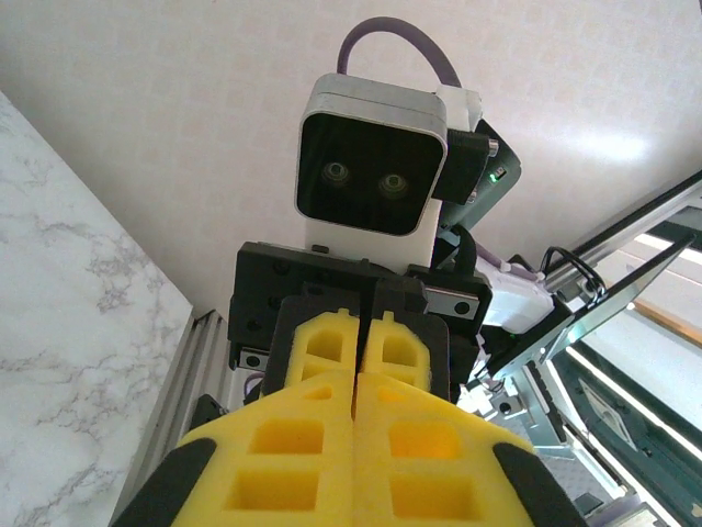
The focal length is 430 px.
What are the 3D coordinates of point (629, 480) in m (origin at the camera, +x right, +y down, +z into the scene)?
(2.537, 1.983, 3.860)

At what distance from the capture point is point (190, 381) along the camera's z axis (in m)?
0.527

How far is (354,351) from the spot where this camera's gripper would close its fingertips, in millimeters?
35

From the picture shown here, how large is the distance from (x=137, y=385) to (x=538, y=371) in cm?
59.4

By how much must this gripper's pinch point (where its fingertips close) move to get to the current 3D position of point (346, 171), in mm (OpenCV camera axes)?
(-2, -56, 32)

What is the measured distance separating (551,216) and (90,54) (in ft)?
2.507

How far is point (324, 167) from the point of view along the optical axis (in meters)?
0.127

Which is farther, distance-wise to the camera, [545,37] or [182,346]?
[545,37]

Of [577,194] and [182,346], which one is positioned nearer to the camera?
[182,346]

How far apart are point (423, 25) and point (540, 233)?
412 mm

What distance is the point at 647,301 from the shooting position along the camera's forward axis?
3.629 m

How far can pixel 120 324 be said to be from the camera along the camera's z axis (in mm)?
460

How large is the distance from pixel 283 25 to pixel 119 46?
0.221 m

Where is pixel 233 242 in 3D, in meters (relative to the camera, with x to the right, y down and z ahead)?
(-0.184, -0.031, 0.679)

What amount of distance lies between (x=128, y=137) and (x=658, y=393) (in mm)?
4781

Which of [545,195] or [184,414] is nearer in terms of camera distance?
[184,414]

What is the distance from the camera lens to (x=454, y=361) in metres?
0.175

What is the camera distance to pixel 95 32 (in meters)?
0.555

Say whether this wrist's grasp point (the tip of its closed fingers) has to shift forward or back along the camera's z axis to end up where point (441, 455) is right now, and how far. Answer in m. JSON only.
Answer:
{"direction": "back", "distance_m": 0.025}

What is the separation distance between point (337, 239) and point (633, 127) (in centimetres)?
77.5

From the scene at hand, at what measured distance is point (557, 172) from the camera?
745 millimetres

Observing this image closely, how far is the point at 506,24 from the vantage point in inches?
25.37

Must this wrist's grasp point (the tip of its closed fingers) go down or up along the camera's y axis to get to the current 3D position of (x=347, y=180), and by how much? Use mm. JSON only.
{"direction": "up", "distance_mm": 54}

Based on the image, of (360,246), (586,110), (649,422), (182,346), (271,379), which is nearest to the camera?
(271,379)

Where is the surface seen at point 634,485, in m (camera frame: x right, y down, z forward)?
(2.592, 2.037, 3.868)

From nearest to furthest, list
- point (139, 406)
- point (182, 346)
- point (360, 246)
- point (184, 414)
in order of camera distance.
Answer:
1. point (360, 246)
2. point (139, 406)
3. point (184, 414)
4. point (182, 346)

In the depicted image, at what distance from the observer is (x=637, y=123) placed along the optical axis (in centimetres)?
72.6
